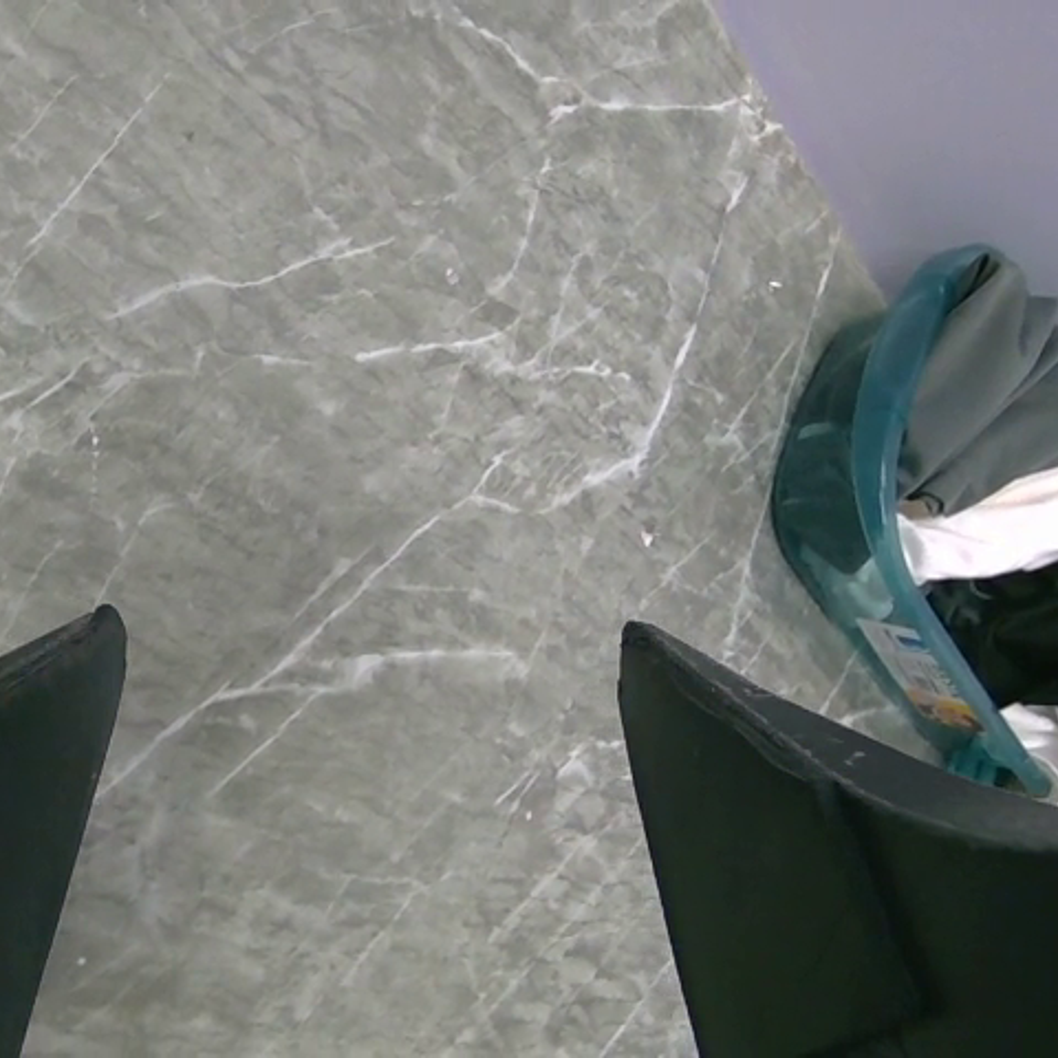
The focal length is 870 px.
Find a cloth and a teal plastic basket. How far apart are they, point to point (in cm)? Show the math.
Cloth: at (1034, 523), depth ~ 48.8 cm
Teal plastic basket: at (834, 483), depth ~ 49.2 cm
Gap in the image plane ~ 11.6 cm
Depth gap = 49.2 - 48.8 = 0.4 cm
Total distance = sqrt(gap in the image plane**2 + depth gap**2) = sqrt(11.6**2 + 0.4**2) = 11.6 cm
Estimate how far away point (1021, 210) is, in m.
0.51
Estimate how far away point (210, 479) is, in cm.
32.8
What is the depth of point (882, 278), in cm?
60.1
